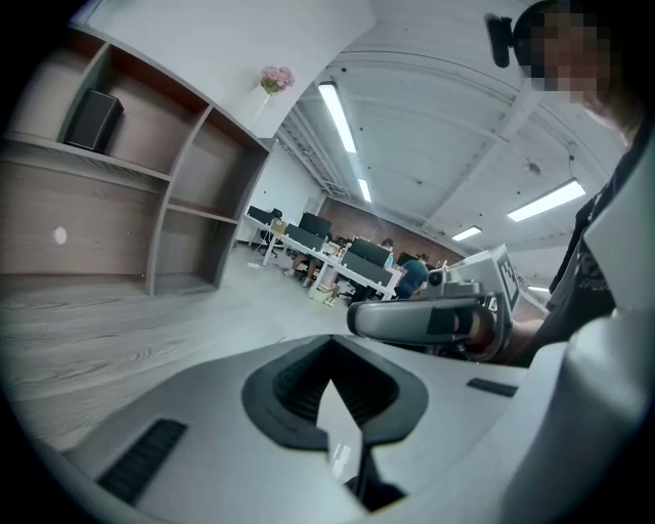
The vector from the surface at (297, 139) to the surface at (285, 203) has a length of 167 centimeters.
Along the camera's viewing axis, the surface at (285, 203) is 400 centimeters out.
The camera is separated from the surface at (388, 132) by 170 centimeters.
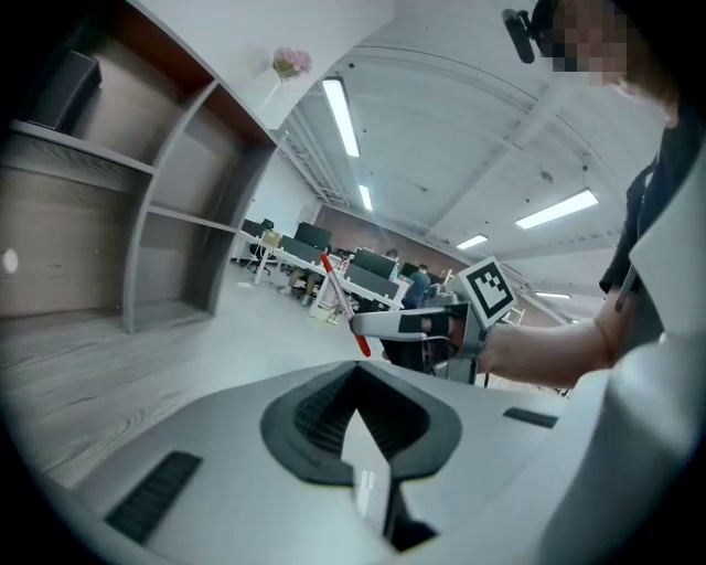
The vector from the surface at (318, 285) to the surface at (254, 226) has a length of 155 centimeters.
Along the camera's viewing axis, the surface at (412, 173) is 239 centimeters out.
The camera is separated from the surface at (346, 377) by 9 centimeters.
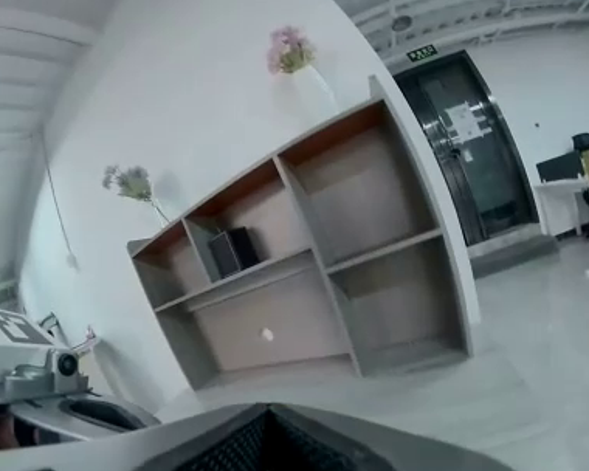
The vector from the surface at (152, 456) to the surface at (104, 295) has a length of 142 centimeters.
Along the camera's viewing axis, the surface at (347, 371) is 49 centimeters out.
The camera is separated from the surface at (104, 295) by 103 centimeters.
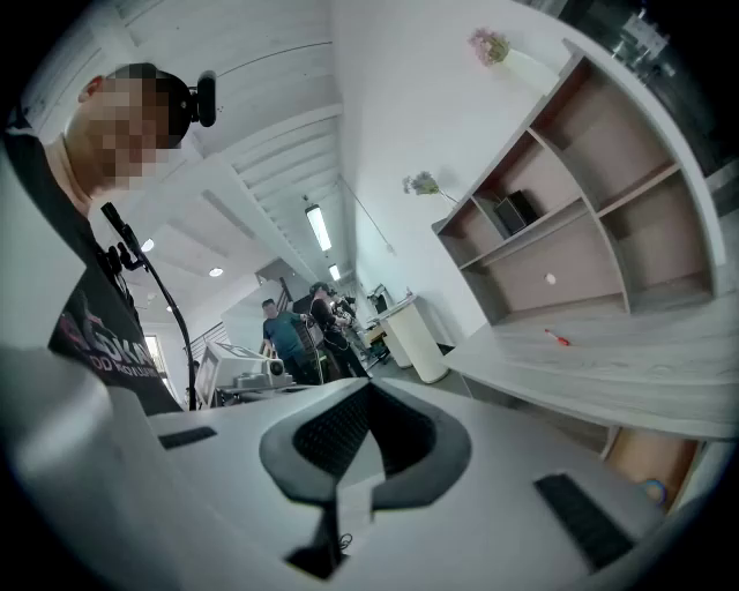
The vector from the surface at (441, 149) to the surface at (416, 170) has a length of 24 centimeters.
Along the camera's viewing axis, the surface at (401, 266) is 173 centimeters out.
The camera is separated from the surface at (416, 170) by 85 centimeters.
